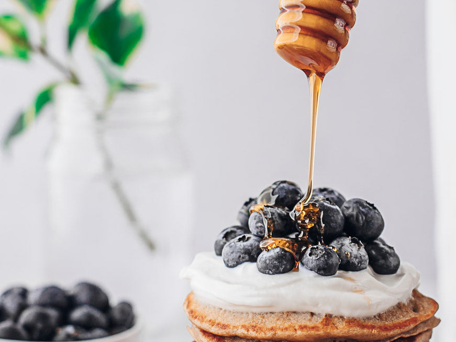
Find the distance between the glass jar vase and the camera.
It's roughly 771 millimeters from the lens.
Of the glass jar vase and the whipped cream dollop, name the bigger one.
The glass jar vase.
Does the glass jar vase fit in 44 millimeters of space side to side?
no
In the actual world, the whipped cream dollop near (298, 288) is how far from the glass jar vase near (121, 198)?
It comes to 291 millimeters.
How far into the scene is the whipped cream dollop, counting from the camera?
I'd estimate 503 millimeters.
